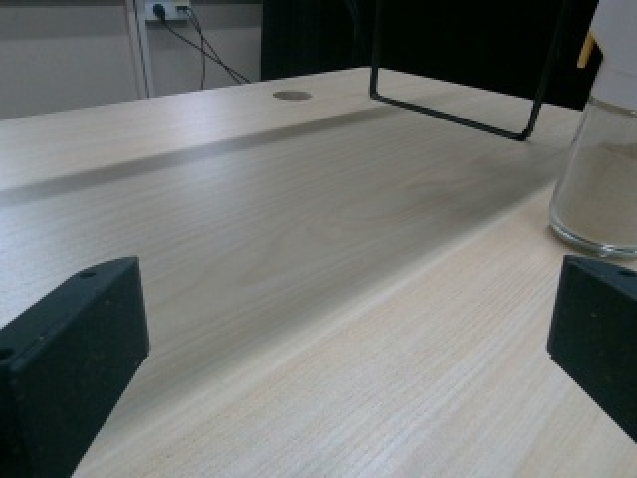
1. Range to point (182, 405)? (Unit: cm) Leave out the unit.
17.1
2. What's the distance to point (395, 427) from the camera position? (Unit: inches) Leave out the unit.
6.6
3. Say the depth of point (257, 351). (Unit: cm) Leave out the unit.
19.9
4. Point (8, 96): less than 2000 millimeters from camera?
Yes
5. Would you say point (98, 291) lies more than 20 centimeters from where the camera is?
No
